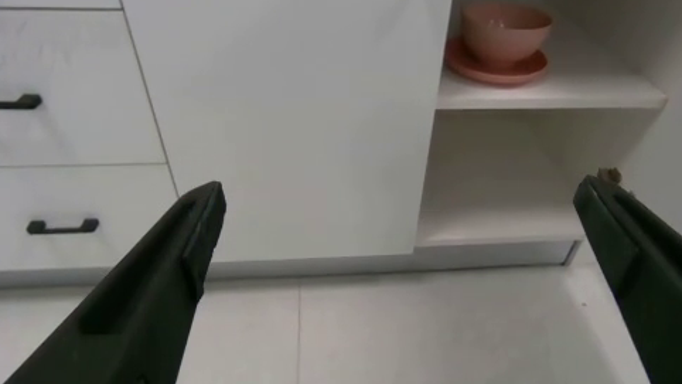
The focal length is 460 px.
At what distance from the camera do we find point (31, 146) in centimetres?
66.4

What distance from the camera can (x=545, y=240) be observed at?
846 millimetres

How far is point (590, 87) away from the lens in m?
0.705

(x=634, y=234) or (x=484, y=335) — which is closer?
(x=634, y=234)

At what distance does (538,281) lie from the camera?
0.899 metres

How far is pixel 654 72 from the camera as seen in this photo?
708mm

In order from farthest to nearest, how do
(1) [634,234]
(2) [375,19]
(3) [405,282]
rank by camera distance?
1. (3) [405,282]
2. (2) [375,19]
3. (1) [634,234]

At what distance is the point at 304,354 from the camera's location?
2.570 feet

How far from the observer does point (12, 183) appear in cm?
69.8

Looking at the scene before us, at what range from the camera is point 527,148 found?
3.376 ft

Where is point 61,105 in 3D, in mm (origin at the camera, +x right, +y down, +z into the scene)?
(-360, -110, 628)

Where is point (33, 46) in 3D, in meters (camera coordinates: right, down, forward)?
(-0.365, -0.172, 0.585)

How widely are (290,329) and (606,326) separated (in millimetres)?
589

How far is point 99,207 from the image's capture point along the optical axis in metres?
0.724

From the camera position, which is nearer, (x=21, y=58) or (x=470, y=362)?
(x=21, y=58)

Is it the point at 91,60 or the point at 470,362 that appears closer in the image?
the point at 91,60

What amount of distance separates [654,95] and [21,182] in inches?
37.48

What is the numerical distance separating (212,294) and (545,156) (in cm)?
75.8

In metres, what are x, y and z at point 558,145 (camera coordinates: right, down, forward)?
(0.467, -0.100, 0.972)

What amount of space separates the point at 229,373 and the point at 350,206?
0.342 m

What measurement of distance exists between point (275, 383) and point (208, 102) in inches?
17.72

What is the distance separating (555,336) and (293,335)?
1.564 feet

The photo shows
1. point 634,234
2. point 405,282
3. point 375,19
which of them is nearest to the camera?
point 634,234
